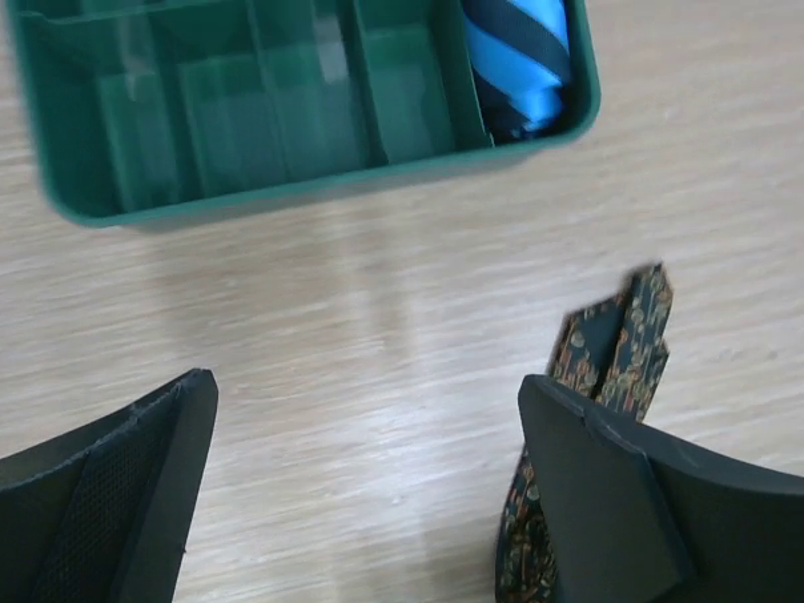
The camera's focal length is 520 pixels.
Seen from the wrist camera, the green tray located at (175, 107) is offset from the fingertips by 13.2 cm left.
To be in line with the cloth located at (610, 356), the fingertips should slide 17.2 cm right.
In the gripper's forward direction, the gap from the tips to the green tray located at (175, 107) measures 25.3 cm.
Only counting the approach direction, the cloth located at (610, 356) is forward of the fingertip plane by 14.0 cm.
